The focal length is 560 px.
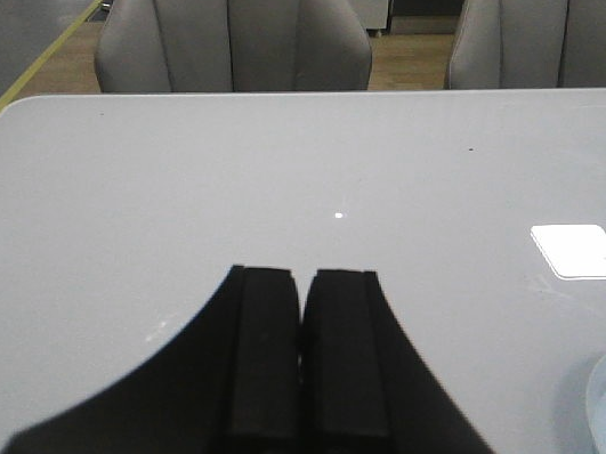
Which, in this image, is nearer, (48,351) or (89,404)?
(89,404)

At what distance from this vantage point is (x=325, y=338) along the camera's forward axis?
9.3 cm

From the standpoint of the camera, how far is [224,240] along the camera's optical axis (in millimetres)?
556

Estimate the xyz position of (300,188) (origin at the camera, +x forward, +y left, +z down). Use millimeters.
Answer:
(628, 3, -43)

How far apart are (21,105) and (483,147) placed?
631 millimetres

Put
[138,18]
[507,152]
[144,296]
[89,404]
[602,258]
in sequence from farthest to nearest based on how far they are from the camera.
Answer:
[138,18] → [507,152] → [602,258] → [144,296] → [89,404]

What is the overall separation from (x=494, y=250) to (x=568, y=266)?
0.218 ft

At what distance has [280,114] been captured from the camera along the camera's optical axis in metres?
0.776

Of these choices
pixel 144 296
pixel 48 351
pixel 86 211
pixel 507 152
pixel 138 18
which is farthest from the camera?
pixel 138 18

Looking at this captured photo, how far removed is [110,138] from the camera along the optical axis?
2.339ft

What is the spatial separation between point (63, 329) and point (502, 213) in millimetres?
437

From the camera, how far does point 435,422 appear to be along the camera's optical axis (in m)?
0.076

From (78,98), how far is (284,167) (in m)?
0.351

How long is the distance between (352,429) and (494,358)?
0.404 meters

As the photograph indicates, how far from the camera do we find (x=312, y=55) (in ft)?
3.356

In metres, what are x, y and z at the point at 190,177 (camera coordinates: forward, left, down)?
(0.644, 0.130, -0.057)

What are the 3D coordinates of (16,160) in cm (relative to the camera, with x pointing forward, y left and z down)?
(66.7, 34.0, -8.0)

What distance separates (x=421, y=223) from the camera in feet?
1.907

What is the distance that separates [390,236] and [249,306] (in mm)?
470

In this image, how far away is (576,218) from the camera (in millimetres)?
591

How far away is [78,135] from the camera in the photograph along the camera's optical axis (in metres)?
0.719

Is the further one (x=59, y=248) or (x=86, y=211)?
(x=86, y=211)

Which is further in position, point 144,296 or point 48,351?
point 144,296
